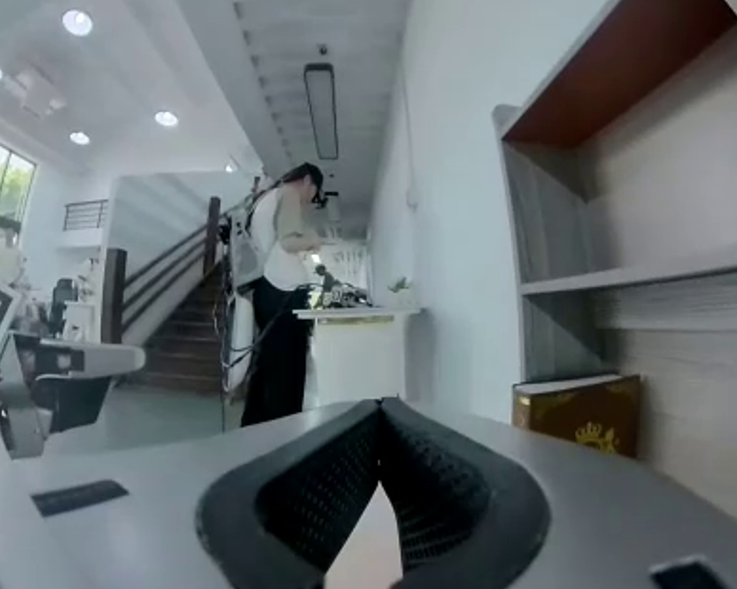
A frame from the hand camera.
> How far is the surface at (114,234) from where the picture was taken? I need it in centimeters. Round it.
approx. 222 centimeters
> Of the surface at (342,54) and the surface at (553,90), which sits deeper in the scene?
the surface at (342,54)
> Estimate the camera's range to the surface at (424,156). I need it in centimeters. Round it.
approx. 120 centimeters
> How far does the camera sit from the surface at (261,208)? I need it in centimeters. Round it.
approx. 128 centimeters
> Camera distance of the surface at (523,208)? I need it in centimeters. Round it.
approx. 33 centimeters
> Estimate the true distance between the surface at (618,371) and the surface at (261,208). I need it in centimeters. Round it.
approx. 139 centimeters
